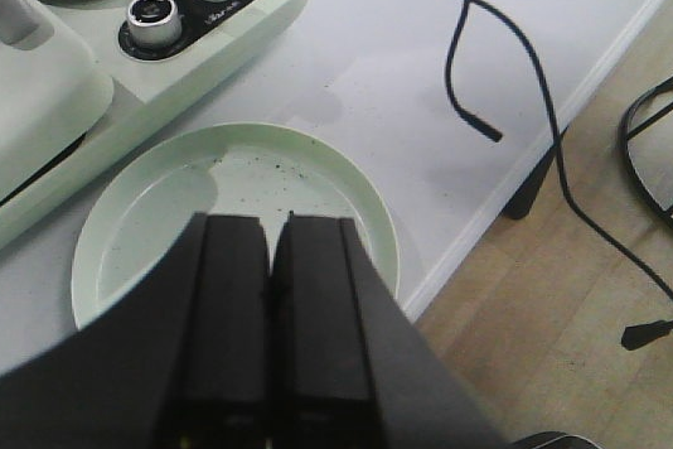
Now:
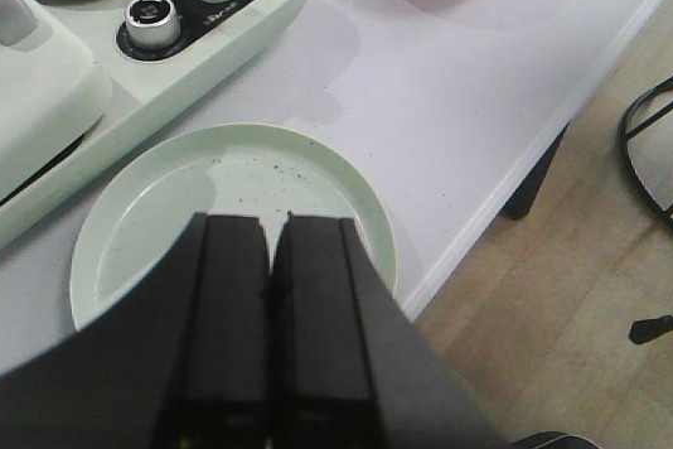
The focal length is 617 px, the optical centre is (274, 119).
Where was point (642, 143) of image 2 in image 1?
[642, 143]
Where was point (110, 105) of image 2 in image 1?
[111, 104]
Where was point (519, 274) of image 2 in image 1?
[520, 274]
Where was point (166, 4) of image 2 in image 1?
[168, 3]
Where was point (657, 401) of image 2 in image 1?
[657, 401]
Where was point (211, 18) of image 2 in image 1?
[212, 17]
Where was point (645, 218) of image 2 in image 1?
[646, 219]
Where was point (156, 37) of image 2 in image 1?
[158, 36]
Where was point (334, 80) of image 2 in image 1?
[335, 79]
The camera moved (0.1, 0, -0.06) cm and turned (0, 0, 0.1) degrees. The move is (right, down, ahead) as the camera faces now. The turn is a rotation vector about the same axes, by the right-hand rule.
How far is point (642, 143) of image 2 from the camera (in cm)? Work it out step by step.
Match in image 1: (642, 143)
Lens distortion: small
With the camera's turn undone = (642, 143) rotated by (0, 0, -0.1) degrees = (642, 142)
Parallax in y = 142 − 143 = -1 px, too small to triangulate
Depth by eye ≈ 135.7 cm
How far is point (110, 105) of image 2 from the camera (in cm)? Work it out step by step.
Match in image 1: (111, 104)
Lens distortion: small
With the camera's turn undone = (111, 104) rotated by (0, 0, -0.1) degrees = (111, 104)
Parallax in x = 111 − 110 = 1 px, too small to triangulate
Depth by eye ≈ 37.5 cm
